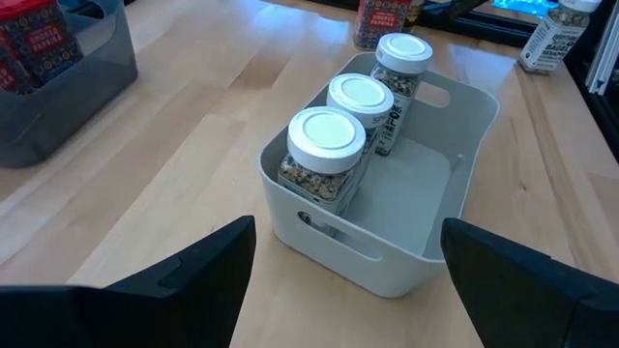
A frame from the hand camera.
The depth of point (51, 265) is 8.8 inches.
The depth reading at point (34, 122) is 10.2 inches.
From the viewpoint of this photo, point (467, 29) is 21.3 inches away.
